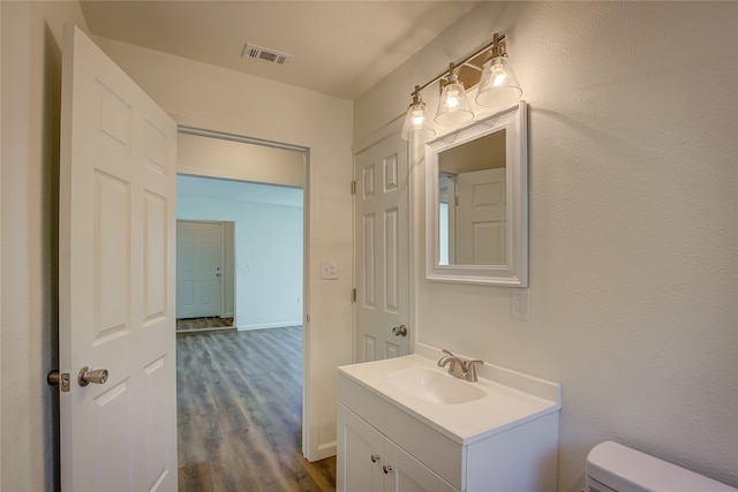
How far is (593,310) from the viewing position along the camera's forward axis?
1108 millimetres

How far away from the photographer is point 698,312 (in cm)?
89

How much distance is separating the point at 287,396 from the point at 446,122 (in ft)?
9.33

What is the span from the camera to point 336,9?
61.3 inches

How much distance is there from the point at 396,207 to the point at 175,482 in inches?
72.6

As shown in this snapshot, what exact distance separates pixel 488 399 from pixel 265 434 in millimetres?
1959

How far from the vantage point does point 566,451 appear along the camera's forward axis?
1.18m

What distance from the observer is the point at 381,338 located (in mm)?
2141

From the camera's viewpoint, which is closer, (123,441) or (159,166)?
(123,441)

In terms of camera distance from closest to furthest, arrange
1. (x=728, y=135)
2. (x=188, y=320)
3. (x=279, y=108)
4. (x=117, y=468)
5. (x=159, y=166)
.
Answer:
(x=728, y=135) < (x=117, y=468) < (x=159, y=166) < (x=279, y=108) < (x=188, y=320)

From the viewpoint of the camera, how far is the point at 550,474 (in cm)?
119

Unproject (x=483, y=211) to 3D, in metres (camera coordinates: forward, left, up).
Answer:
(1.50, -0.49, 0.15)

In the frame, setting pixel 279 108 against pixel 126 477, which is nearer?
pixel 126 477

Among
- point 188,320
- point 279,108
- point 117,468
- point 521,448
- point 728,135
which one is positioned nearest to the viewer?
point 728,135

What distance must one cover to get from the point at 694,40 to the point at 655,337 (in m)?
0.79

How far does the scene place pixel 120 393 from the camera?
4.58 feet

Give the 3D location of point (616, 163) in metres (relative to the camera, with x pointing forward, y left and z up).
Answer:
(1.06, -0.74, 0.25)

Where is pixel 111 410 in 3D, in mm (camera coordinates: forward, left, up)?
(1336, 974, -623)

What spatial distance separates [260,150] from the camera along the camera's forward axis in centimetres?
340

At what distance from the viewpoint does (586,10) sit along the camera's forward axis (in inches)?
45.2

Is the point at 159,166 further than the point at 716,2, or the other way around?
the point at 159,166

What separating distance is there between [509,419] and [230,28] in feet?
6.57

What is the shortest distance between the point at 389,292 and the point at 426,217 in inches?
21.5
